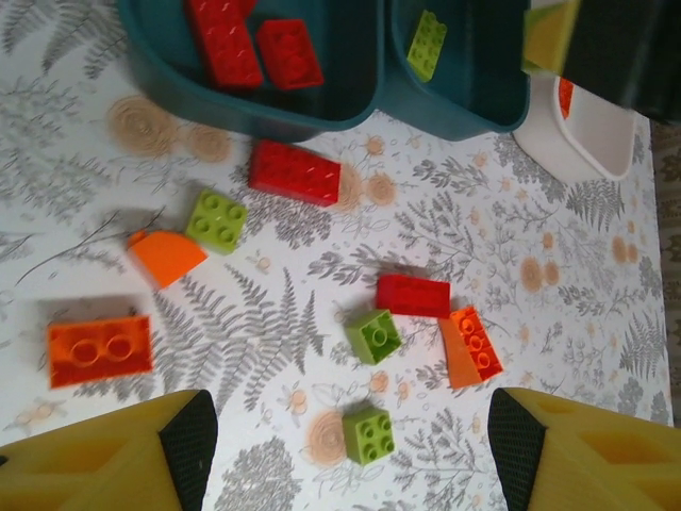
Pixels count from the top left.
Is the red lego at <287, 170> to your left, gripper-wise? Return a boolean.
true

The orange block at <98, 350>, relative to the gripper: left side or right side? Reply in plain English.
The orange block at <98, 350> is positioned to the gripper's left.

Which direction, left or right, aligns the end effector with the green square brick at <218, 217>? Reply in plain English.
The green square brick at <218, 217> is positioned to the gripper's left.

